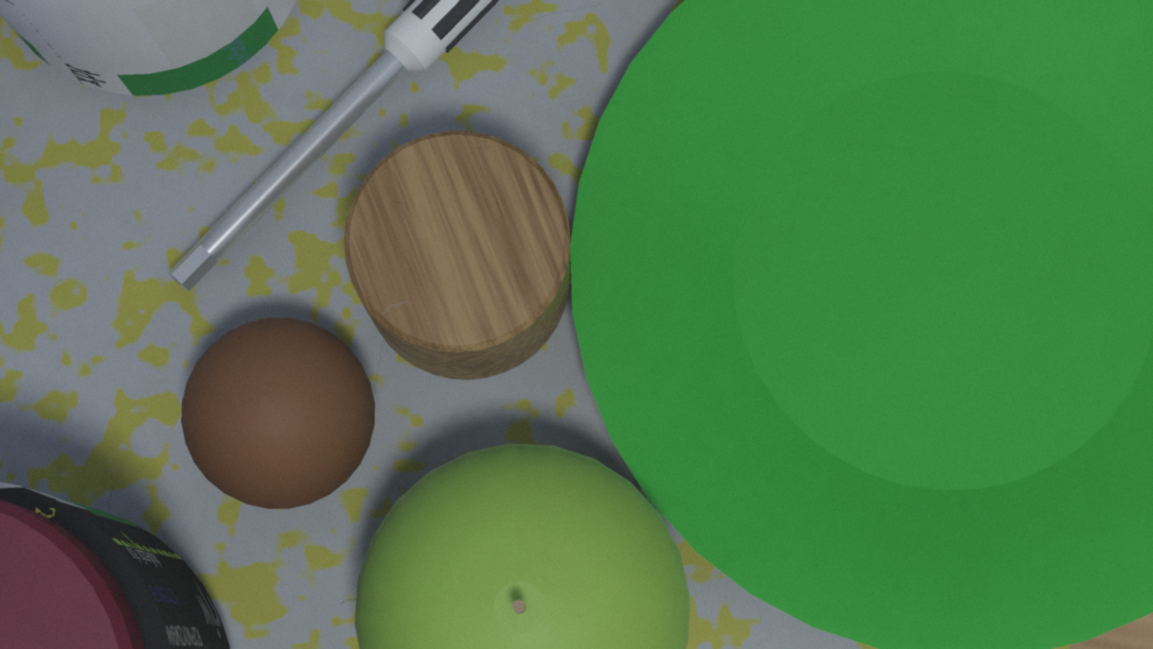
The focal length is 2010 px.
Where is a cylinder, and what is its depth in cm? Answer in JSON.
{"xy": [459, 254], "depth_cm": 43.0}
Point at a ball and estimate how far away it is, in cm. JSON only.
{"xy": [277, 413], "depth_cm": 42.9}
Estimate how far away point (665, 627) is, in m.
0.412
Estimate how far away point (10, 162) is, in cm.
48.1
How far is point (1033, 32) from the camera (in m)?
0.477
